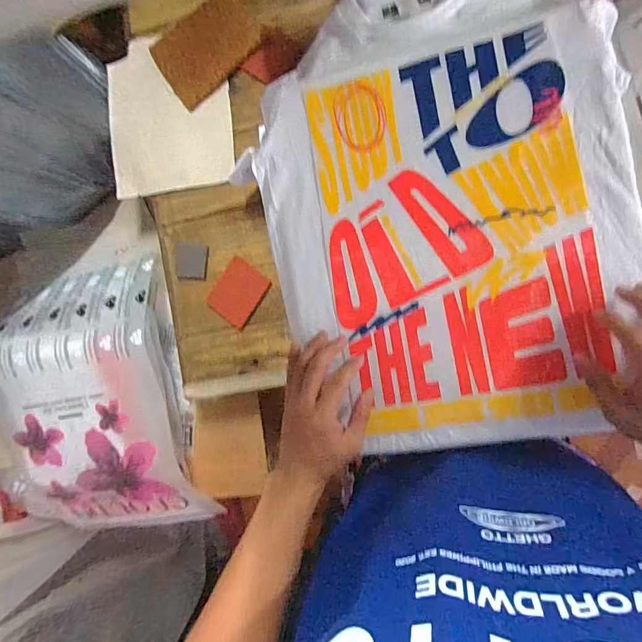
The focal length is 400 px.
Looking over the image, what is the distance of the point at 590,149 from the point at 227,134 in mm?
508

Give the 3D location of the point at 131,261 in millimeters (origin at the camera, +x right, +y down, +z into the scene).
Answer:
(-349, -113, 772)

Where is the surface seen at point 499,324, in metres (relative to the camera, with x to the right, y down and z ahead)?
(0.198, 0.003, 0.436)

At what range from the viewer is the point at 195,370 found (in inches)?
27.19

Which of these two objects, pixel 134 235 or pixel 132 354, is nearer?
pixel 132 354

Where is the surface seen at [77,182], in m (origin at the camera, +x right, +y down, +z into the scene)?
(-0.419, -0.242, 0.713)

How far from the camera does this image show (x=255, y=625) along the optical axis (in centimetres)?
37.8

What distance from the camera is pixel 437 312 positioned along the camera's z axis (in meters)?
0.451

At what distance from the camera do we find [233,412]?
77.8cm

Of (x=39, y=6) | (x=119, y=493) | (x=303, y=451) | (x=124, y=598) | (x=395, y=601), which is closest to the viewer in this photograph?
(x=395, y=601)

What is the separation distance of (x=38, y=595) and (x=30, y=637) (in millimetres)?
72

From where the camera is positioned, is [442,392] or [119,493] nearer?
[442,392]

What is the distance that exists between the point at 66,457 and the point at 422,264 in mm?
729

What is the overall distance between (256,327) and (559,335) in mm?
432

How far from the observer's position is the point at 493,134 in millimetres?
427

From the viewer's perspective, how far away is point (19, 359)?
0.740m

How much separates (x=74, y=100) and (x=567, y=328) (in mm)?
770

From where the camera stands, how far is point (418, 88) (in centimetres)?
44.3

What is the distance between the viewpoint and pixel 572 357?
1.362 feet

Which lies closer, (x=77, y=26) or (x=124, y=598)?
(x=77, y=26)

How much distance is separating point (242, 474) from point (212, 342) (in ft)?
0.911

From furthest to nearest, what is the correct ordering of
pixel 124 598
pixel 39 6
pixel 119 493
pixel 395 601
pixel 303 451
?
1. pixel 124 598
2. pixel 119 493
3. pixel 39 6
4. pixel 303 451
5. pixel 395 601

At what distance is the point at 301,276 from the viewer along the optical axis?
0.493 meters
